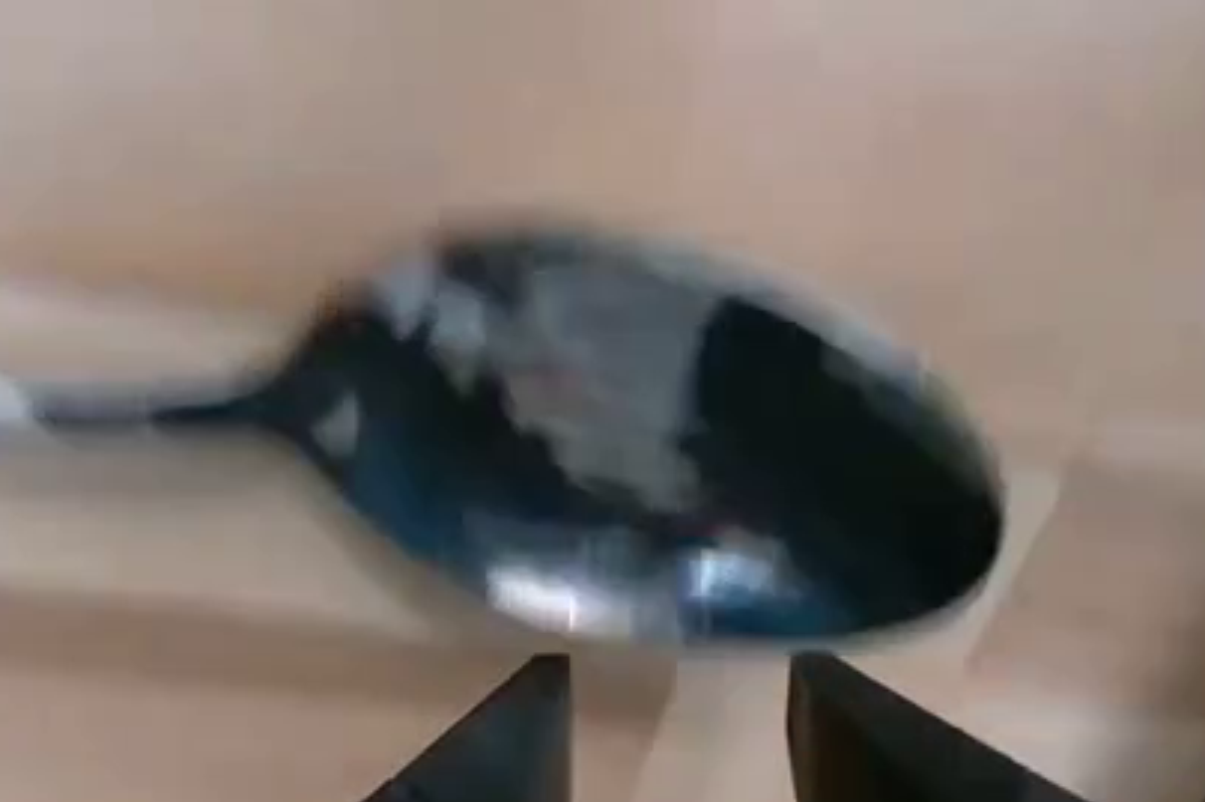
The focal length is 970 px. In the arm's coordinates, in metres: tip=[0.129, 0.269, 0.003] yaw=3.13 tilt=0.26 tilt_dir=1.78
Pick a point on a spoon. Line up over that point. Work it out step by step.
Spoon: pixel (672, 463)
Going straight down, the gripper lands at: (685, 640)
Offset right in the image ≈ -0.003 m
Offset up in the image ≈ 0.029 m
Image right, in the arm's axes = (cos(yaw), sin(yaw)) = (cos(3.13), sin(3.13)) = (-1.000, 0.012)
Image up, in the arm's axes = (-sin(yaw), cos(yaw)) = (-0.012, -1.000)
Move = offset right * image right + offset up * image up = -0.003 * (-1.000, 0.012) + 0.029 * (-0.012, -1.000) = (0.003, -0.029) m
Target = tip + move = (0.129, 0.269) + (0.003, -0.029) = (0.132, 0.240) m
Length of the move = sqrt(0.003^2 + (-0.029)^2) = 0.029 m
Lined up already (within 0.02 m)? 0.029 >= 0.02, so no
